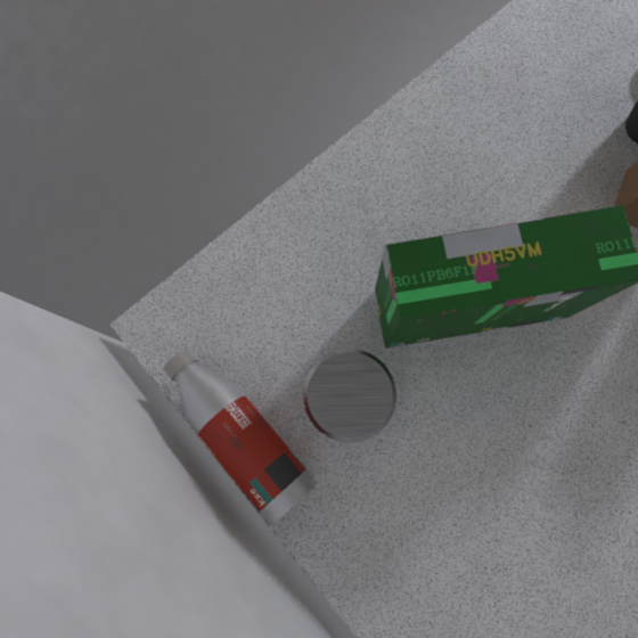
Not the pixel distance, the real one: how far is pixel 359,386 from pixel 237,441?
11.8 cm
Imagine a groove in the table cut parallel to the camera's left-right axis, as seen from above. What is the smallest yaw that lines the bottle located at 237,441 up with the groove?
49°
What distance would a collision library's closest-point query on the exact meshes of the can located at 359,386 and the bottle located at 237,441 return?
3.0 cm
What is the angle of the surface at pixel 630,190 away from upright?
0°
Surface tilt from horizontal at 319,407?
0°
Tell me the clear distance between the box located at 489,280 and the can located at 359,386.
1.7 cm
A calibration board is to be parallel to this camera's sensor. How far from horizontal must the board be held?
12°
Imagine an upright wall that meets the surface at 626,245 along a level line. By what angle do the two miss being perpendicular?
0°
